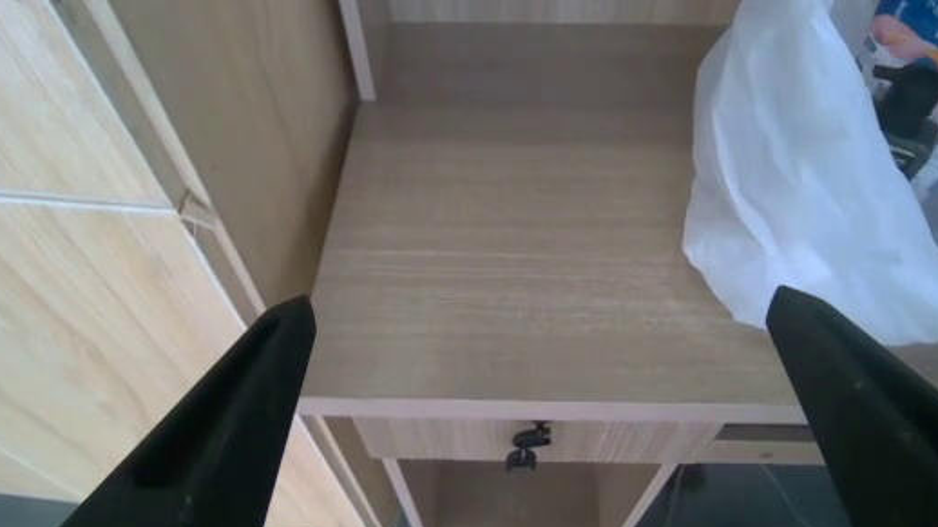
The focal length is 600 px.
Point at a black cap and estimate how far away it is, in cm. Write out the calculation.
Location: (920, 84)
Edges: (910, 64), (915, 136)
Apparent size = √((915 - 910)² + (136 - 64)²) = 72 px
True size ≈ 4.7 cm
Distance = focal length × true size / apparent size = 600 × 4.7 / 72 = 39.2 cm
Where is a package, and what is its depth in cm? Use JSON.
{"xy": [931, 37], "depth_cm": 44.4}
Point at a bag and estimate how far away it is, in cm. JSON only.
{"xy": [806, 220], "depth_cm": 39.2}
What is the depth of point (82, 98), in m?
0.290
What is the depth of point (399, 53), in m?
0.631
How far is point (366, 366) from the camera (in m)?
0.419
